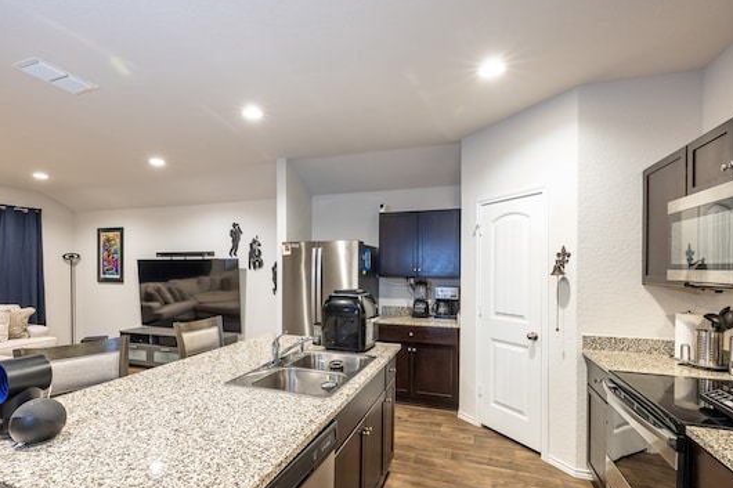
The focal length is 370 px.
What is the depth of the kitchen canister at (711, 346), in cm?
200.2
